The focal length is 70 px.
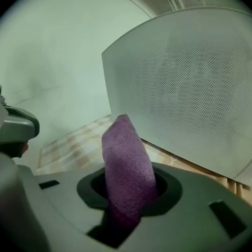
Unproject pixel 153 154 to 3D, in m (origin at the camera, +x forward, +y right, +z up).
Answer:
(0.155, 0.062, -0.064)

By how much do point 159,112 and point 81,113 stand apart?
438mm

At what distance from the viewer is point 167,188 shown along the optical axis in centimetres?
4.1

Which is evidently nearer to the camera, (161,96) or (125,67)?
(161,96)

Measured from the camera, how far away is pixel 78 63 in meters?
0.301

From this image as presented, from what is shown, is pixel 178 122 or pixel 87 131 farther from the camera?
pixel 87 131

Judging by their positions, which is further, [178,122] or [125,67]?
[125,67]

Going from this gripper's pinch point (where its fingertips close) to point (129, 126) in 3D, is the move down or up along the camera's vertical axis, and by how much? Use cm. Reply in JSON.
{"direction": "up", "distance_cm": 5.1}

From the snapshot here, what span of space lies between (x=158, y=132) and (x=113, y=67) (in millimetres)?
188

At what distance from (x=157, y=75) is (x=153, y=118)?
0.074 metres

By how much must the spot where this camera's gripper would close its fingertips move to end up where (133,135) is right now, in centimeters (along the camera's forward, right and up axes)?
(-1.7, 1.0, 4.1)

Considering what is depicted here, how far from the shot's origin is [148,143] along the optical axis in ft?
0.617

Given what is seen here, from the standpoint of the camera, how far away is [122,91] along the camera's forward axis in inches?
6.62

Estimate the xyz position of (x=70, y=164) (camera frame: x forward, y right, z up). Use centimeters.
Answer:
(15.0, -13.9, -9.6)

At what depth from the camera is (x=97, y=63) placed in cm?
37.6

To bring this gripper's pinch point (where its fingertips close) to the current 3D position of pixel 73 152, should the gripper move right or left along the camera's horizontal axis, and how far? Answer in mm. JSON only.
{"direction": "left", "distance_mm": 152}

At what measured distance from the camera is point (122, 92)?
170 millimetres

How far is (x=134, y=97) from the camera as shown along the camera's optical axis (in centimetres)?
15.0

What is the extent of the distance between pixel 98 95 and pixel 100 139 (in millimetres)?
346

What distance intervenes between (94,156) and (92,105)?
369mm

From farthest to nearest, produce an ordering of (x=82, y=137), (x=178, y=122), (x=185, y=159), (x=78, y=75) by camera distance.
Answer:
(x=78, y=75) → (x=82, y=137) → (x=185, y=159) → (x=178, y=122)

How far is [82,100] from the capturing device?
0.394 m

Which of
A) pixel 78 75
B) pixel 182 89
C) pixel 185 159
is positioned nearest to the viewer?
pixel 182 89

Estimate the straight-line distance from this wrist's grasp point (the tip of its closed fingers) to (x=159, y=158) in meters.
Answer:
0.080

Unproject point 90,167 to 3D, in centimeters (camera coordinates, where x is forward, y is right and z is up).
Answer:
(13.5, -7.3, -8.6)

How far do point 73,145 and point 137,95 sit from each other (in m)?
0.245

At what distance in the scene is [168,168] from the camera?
67mm
